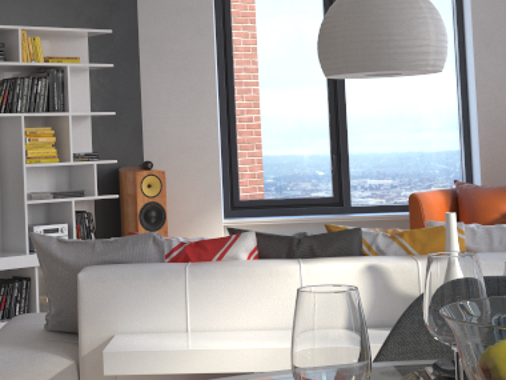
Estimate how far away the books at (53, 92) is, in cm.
843.8
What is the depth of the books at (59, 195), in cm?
841.9
